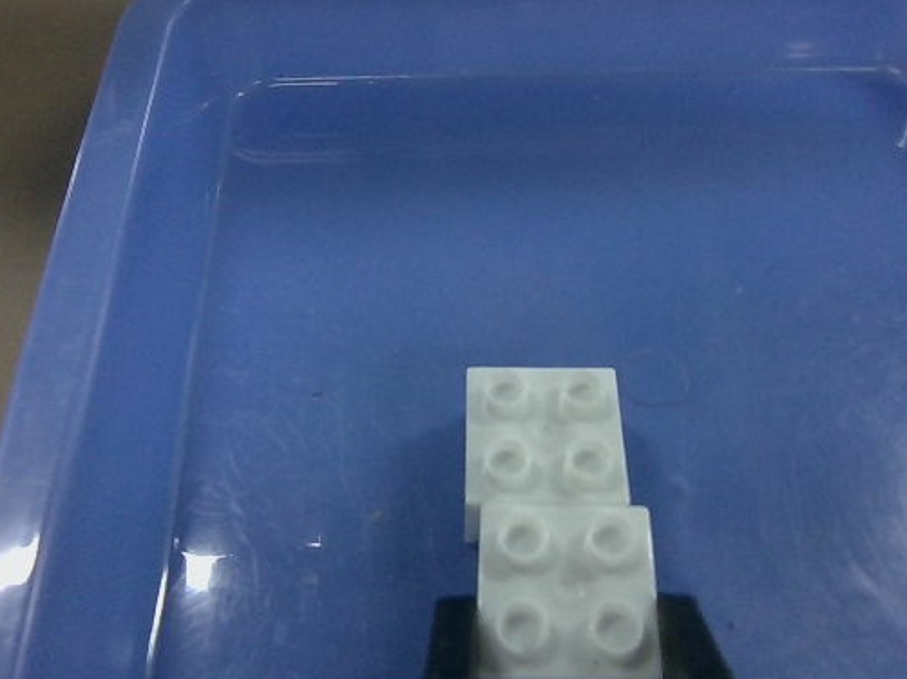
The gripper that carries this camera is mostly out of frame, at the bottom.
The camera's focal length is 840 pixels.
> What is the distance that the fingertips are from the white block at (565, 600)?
~1.8 cm.
